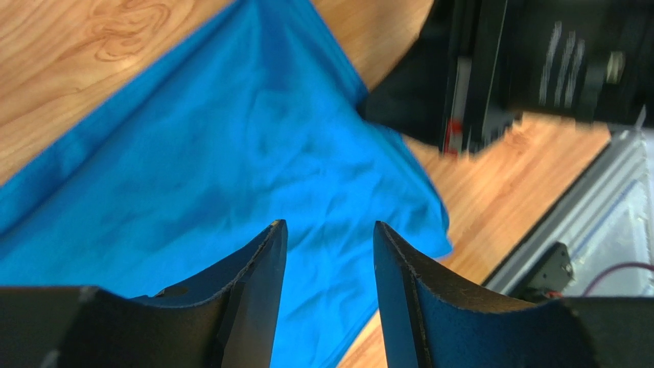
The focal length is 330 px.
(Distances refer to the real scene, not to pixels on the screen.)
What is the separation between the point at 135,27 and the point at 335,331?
26.1 cm

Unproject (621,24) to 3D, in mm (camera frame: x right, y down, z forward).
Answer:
(111, -62, 126)

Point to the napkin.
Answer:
[230, 153]

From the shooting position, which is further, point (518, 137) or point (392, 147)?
point (518, 137)

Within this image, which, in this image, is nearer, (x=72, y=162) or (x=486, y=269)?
(x=72, y=162)

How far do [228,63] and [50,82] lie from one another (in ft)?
0.297

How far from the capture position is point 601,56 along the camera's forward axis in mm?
132

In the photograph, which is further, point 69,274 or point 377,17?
point 377,17

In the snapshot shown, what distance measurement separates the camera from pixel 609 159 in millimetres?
444

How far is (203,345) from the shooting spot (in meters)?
0.054

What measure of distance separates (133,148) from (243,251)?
128 millimetres

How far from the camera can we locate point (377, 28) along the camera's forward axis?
0.806ft

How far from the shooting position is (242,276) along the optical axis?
8.4cm

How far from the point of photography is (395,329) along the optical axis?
0.321 feet

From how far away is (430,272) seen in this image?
0.089 meters

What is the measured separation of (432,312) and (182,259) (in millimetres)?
192

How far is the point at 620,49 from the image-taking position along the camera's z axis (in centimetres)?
12.8

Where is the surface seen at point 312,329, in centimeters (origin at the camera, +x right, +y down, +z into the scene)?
(-1.6, 11.8, 27.3)
